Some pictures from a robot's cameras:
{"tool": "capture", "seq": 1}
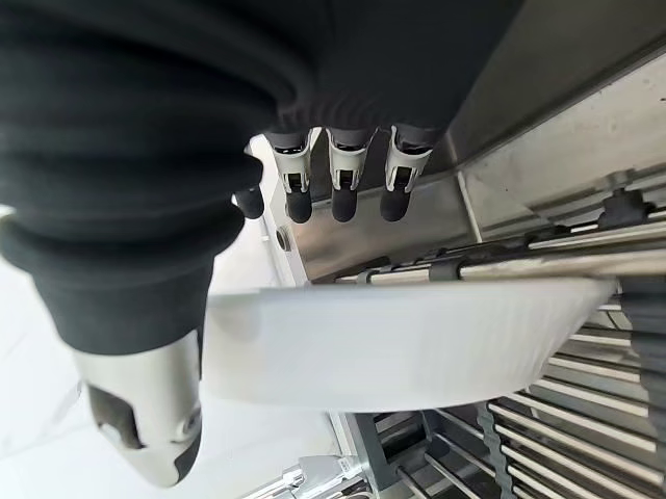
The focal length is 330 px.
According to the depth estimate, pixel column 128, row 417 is 6.6 cm from the camera.
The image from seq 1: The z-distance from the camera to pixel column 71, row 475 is 37.7 cm.
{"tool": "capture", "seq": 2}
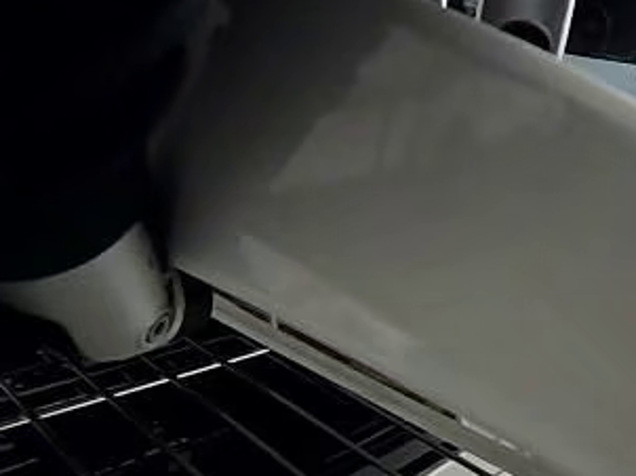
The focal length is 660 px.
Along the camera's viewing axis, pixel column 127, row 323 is 9.8 cm out.
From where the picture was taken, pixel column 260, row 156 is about 8.3 cm away.
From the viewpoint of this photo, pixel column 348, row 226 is 8.4 cm away.
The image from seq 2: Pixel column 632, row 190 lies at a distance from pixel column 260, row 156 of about 4.5 cm.
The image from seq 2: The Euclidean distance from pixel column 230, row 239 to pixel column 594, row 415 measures 5.4 cm.
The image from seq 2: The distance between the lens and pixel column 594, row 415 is 9.1 cm.
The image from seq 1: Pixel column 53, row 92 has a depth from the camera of 3.7 cm.
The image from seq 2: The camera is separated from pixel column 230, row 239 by 8.9 cm.
